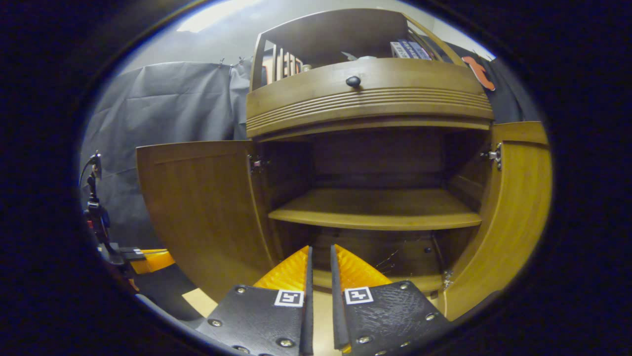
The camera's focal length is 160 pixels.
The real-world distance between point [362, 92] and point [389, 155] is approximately 40 centimetres.
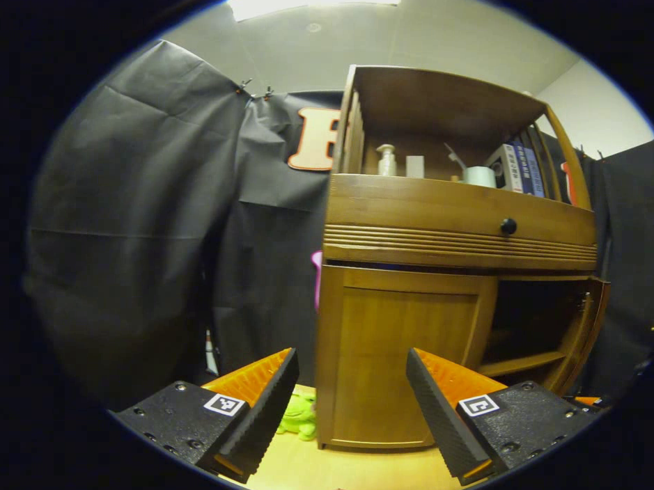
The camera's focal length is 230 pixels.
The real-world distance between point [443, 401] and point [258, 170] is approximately 81 centimetres.
